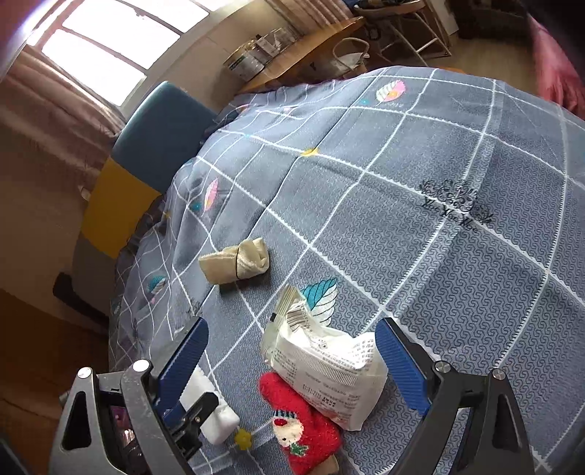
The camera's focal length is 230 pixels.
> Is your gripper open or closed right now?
Open
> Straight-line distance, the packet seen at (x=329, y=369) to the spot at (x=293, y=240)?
15.7 cm.
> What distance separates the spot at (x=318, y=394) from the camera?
14.2 cm.
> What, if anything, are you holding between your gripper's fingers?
I'm not holding anything between my fingers.
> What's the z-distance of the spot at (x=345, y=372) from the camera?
13.1 cm.
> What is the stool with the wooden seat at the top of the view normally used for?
Sitting on
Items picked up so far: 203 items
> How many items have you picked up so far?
203 items
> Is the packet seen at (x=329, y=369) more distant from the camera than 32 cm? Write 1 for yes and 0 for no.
0
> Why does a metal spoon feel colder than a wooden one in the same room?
Metal conducts heat away from your hand faster than wood does.
